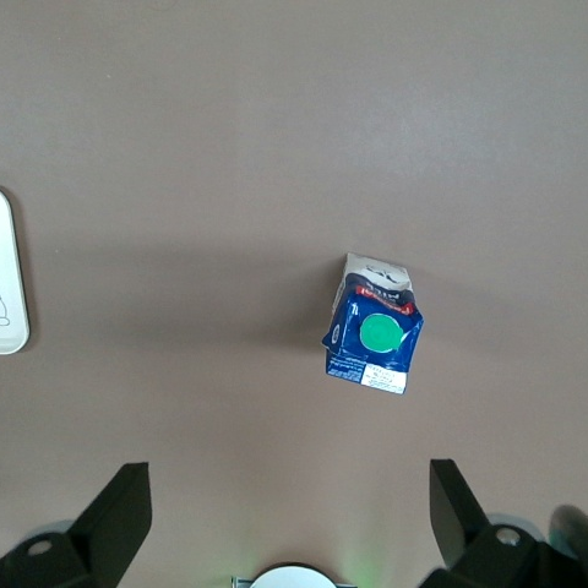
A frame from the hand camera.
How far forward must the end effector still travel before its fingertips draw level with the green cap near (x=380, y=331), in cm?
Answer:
23.7 centimetres.
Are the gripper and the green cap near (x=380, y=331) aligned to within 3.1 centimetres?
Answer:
no
